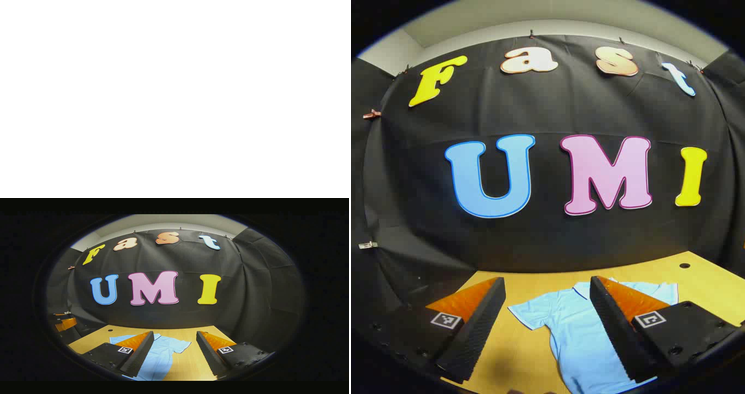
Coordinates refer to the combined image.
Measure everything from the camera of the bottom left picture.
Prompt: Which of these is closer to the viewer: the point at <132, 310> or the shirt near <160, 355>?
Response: shirt near <160, 355>

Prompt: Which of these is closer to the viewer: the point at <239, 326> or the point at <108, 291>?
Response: point at <108, 291>

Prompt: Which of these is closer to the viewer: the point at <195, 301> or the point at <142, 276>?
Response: point at <142, 276>

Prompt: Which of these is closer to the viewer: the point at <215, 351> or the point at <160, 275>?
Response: point at <215, 351>

